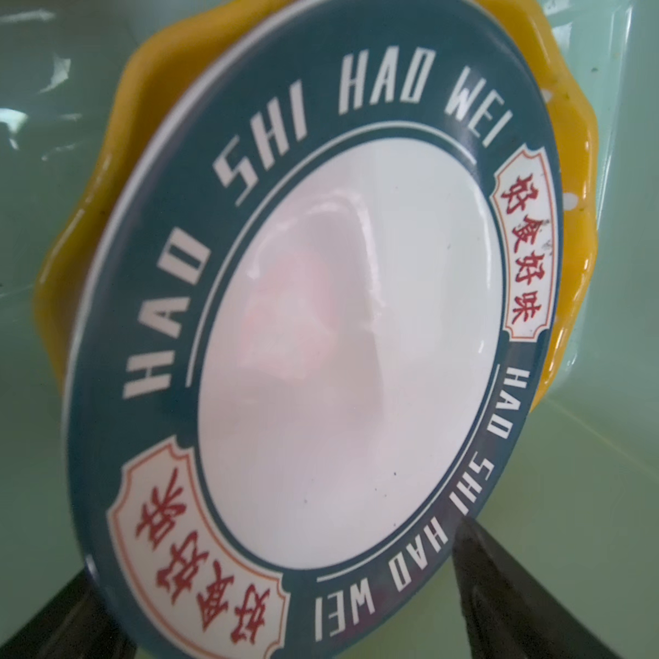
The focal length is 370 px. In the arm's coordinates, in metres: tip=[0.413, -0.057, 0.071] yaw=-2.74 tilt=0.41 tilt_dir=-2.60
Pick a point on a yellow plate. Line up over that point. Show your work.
Yellow plate: at (571, 125)
Where the gripper would land: (298, 532)
Gap right in the image ≈ 0.115 m
Gap up in the image ≈ 0.092 m
Image right, in the arm's axes = (cos(yaw), sin(yaw)) = (cos(-2.74), sin(-2.74)) = (-0.920, -0.391)
Image up, in the arm's axes = (-sin(yaw), cos(yaw)) = (0.391, -0.920)
Move = gap right × image right + gap up × image up = 0.115 × (-0.920, -0.391) + 0.092 × (0.391, -0.920) = (-0.070, -0.130) m
Target = tip + move = (0.413, -0.057) + (-0.070, -0.130) = (0.343, -0.187) m
Distance to move = √((-0.070)² + (-0.130)²) = 0.148 m
Lined up before the move (within 0.02 m)? 0.148 ≥ 0.02, so no
